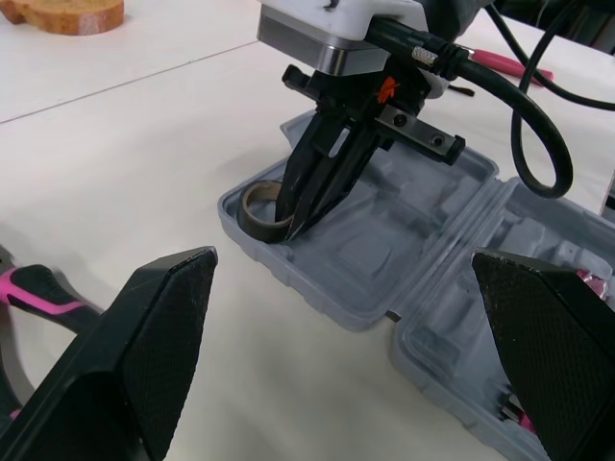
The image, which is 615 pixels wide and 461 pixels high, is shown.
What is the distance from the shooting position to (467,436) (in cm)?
17.6

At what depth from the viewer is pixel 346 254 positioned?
232mm

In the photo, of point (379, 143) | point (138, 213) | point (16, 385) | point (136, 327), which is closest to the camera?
point (136, 327)

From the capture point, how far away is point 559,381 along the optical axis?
0.067 meters

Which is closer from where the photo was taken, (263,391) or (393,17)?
(393,17)

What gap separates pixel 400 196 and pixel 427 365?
13.0 centimetres

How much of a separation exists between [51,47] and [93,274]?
0.291 m

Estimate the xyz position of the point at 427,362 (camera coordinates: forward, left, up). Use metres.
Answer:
(0.179, -0.056, -0.064)

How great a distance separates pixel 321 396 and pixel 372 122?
132 mm

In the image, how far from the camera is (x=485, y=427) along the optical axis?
16.3cm

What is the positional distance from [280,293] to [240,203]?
5.7cm

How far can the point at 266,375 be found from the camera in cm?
18.2

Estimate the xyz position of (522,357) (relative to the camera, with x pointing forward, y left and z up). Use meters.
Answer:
(0.080, -0.045, -0.027)

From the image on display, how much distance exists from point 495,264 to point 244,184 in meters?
0.177

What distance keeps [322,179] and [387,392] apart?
11.1 centimetres

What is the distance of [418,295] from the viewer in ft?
0.689

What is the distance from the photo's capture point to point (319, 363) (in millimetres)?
190

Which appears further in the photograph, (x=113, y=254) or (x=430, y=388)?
(x=113, y=254)

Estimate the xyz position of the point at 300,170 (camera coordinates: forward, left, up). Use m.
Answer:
(0.203, 0.004, 0.031)

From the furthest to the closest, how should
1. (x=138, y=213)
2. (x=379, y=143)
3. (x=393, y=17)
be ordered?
(x=138, y=213) > (x=379, y=143) > (x=393, y=17)

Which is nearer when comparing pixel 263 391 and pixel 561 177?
pixel 561 177

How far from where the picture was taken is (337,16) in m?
0.123

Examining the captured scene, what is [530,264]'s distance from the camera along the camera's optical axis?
82mm
